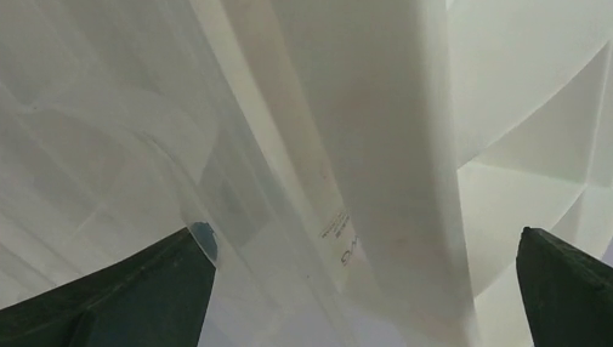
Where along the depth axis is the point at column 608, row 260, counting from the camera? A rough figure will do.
0.40 m.
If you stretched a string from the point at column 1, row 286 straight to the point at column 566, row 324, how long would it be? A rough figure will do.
0.28 m.
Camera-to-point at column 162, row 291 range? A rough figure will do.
0.11 m.
